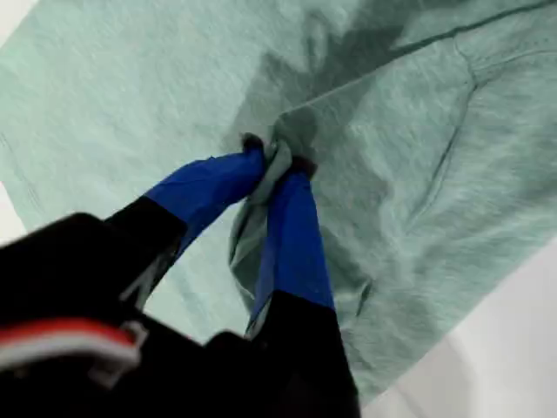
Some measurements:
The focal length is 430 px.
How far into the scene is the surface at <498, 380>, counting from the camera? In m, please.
Around 0.217 metres.
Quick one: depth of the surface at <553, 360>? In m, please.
Around 0.203 metres.
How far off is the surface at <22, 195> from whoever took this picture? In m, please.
Around 0.333 metres.
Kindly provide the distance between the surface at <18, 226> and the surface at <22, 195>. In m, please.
Around 0.030 metres.
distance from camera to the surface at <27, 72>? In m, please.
Around 0.290 metres.
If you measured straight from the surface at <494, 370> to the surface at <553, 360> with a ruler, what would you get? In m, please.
Around 0.027 metres.
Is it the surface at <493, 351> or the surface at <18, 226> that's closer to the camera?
The surface at <493, 351>.
